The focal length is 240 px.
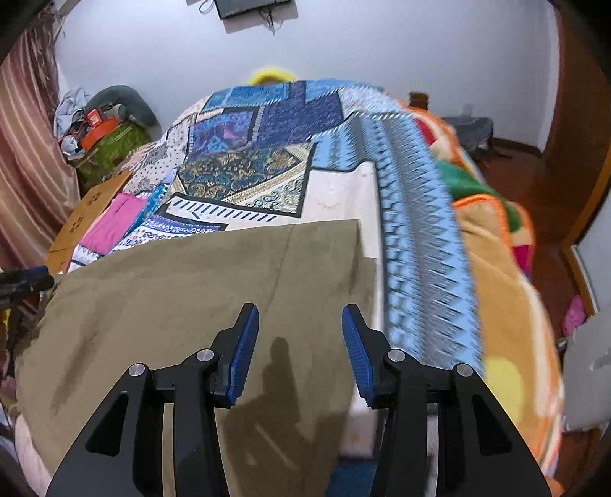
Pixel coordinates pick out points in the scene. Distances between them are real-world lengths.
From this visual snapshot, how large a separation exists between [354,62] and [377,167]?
1198mm

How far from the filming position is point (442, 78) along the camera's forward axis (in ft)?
3.029

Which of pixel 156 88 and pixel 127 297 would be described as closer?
pixel 127 297

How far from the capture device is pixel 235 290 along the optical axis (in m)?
0.177

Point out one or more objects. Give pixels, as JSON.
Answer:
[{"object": "orange blanket", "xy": [508, 306]}]

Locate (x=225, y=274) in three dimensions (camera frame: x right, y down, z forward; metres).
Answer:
(-0.060, 0.017, 0.185)

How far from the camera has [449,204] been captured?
0.214 m

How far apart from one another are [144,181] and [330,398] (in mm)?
611

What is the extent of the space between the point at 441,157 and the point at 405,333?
0.232m

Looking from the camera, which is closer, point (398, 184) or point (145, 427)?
point (145, 427)

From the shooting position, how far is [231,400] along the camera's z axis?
0.062 m

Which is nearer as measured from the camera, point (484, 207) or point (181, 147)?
point (484, 207)

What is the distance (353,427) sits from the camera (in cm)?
12.2

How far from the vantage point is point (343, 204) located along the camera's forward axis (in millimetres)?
258

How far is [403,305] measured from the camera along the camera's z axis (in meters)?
0.178

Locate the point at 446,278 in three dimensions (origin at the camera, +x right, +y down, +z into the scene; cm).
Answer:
(13.0, 2.2, 17.7)

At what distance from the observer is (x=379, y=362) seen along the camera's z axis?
2.92 inches

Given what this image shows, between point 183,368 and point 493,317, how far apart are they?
221mm
